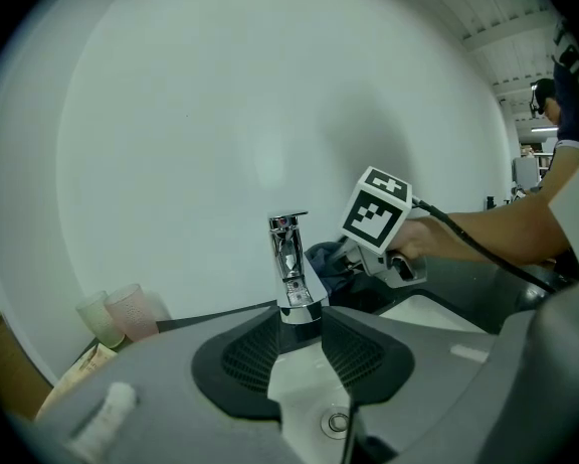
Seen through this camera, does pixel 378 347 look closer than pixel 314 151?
Yes

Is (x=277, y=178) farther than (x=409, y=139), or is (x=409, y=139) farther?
(x=409, y=139)

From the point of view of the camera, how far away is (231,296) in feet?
0.862

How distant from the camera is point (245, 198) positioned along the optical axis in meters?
0.254

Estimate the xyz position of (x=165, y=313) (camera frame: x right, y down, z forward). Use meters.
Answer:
(-0.249, 0.159, 0.233)

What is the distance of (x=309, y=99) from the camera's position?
25.3 cm

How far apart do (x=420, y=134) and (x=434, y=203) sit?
0.743 ft

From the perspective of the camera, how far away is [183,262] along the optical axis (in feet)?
0.782

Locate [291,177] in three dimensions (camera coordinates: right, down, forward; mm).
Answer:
(2, -99, 268)

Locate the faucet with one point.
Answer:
(291, 267)

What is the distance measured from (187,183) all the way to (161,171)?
0.057 m

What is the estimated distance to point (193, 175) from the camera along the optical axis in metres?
0.228

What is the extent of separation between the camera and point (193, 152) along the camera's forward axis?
223mm

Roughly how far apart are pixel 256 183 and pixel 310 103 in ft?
0.668

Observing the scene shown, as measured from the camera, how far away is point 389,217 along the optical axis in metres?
0.140

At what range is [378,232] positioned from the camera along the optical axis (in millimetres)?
152

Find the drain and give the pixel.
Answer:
(336, 422)

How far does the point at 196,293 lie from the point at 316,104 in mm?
440
